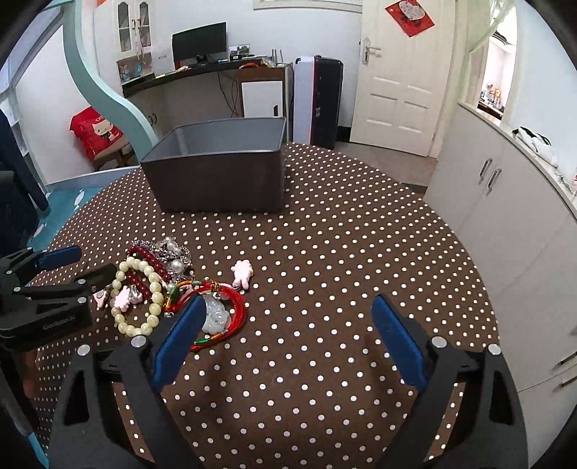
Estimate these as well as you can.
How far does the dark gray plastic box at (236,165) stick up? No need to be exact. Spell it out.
Seven centimetres.
